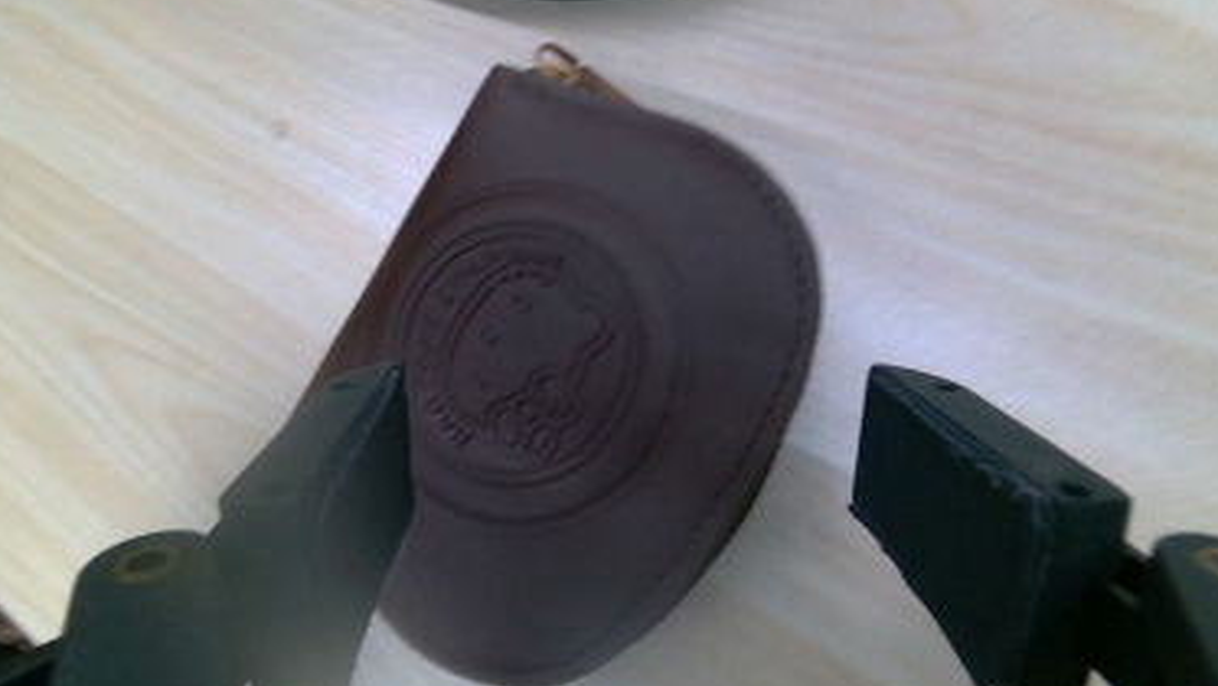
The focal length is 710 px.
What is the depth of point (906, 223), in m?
0.145
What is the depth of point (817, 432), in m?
0.143
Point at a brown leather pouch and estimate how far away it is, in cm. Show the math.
Location: (589, 305)
Edge pixels: (415, 644), (708, 135)
Size in the image = √((708 − 415)² + (644 − 135)²) = 587 px
True size ≈ 10.6 cm
Distance from the camera = focal length × true size ÷ size in the image = 710 × 10.6 ÷ 587 = 12.8 cm
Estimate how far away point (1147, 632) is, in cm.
6.2
